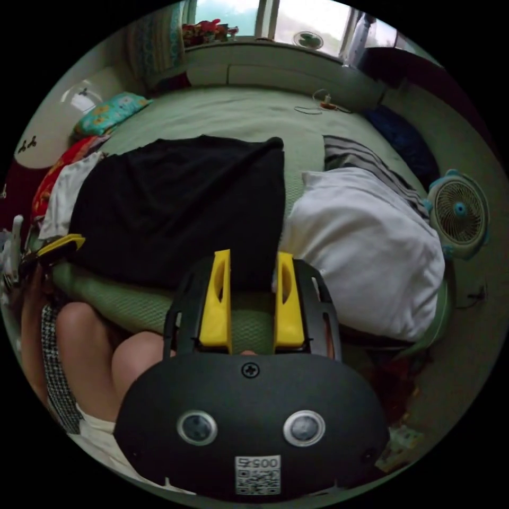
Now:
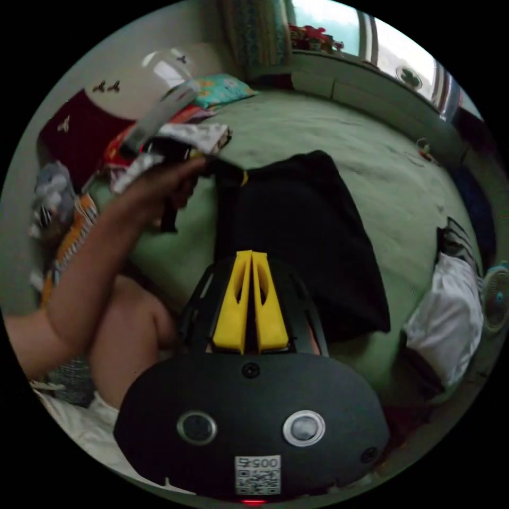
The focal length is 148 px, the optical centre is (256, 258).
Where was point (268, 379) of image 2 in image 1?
on the gripper
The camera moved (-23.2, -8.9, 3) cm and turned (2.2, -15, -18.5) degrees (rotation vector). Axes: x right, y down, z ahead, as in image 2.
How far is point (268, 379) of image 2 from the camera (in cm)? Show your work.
Match in image 1: it moves with the camera, so can't triangulate
Depth ≈ 4.2 cm
